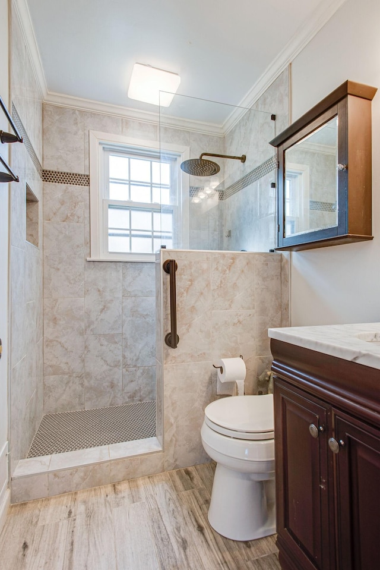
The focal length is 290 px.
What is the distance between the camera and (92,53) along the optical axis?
6.63 ft

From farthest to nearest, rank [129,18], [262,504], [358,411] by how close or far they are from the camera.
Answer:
[129,18] → [262,504] → [358,411]

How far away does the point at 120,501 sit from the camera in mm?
1529

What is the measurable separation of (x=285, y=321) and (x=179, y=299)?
2.61 ft

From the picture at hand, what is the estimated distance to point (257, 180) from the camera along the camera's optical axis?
224cm

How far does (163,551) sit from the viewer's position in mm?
1231

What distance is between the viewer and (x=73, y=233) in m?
2.53

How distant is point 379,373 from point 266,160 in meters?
1.88

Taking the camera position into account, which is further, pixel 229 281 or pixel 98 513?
pixel 229 281

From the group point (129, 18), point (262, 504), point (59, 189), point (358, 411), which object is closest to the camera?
point (358, 411)

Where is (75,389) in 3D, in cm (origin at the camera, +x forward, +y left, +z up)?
(252, 100, -91)

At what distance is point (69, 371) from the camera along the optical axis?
8.23 feet

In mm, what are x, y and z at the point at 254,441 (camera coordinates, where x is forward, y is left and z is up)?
(1239, -274, -665)

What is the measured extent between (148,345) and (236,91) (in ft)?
7.69

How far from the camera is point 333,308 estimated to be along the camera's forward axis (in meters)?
1.63

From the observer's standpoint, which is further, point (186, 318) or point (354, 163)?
point (186, 318)

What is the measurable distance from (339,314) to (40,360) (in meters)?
2.19

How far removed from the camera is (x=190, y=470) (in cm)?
179

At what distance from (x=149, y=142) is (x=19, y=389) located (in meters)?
2.33

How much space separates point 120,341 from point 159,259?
117 cm

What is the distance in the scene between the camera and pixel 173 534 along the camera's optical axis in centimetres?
132

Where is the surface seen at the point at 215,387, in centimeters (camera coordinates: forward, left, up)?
(188, -17, -66)

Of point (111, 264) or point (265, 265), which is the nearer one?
point (265, 265)
